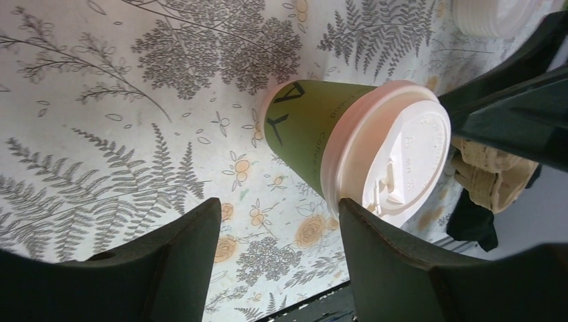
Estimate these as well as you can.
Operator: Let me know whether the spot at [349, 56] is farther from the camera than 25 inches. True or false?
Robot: false
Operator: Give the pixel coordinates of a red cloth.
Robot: no red cloth in view
